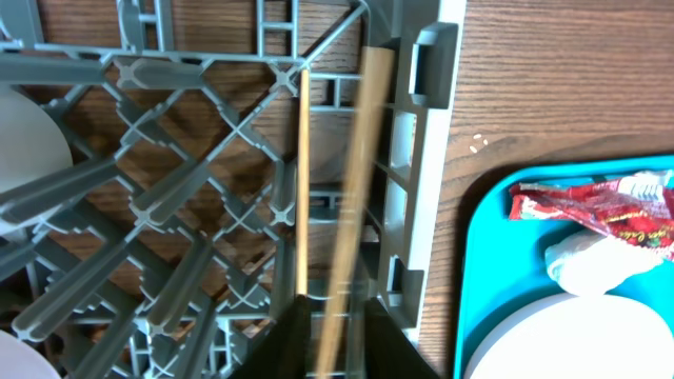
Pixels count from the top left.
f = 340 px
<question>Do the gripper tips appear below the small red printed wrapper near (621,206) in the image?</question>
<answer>Yes</answer>
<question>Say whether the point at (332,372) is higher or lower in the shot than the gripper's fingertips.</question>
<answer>Lower</answer>
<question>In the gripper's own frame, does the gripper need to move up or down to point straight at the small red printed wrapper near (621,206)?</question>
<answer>Down</answer>
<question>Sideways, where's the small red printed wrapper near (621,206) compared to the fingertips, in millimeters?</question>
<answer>Right 199 mm</answer>
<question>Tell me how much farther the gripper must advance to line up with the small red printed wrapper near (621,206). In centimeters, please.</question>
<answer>About 13.8 cm</answer>
